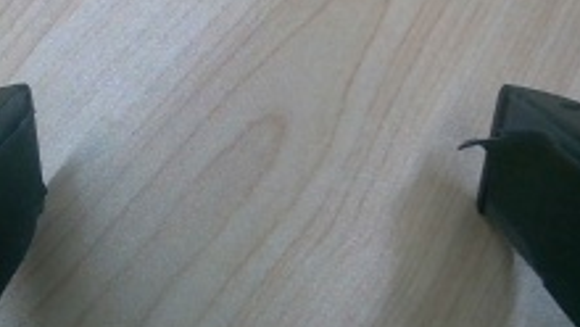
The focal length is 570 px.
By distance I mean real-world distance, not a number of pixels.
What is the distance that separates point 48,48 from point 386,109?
0.068 m

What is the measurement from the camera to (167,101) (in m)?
0.108

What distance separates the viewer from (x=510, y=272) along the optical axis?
0.341 feet

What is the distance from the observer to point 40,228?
96 mm

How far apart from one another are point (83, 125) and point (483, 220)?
0.075 m

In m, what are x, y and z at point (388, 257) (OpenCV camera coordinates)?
(0.017, 0.016, 0.102)

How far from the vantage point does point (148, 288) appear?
0.095m

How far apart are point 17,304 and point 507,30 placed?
0.355ft

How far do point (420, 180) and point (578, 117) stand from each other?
0.110 ft

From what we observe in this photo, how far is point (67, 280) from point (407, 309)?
0.187ft

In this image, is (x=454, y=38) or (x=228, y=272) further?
(x=454, y=38)

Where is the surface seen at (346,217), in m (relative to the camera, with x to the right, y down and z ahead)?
(0.010, 0.009, 0.104)

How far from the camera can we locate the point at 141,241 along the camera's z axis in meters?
0.098

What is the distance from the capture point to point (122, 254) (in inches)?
3.81

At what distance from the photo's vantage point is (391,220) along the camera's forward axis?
0.344 ft

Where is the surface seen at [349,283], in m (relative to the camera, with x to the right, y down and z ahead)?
(0.010, 0.020, 0.100)

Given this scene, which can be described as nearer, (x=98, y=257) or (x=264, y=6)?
(x=98, y=257)

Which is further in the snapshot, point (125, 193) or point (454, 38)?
point (454, 38)

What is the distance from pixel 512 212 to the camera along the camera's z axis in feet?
0.292

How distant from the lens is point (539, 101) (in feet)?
0.272
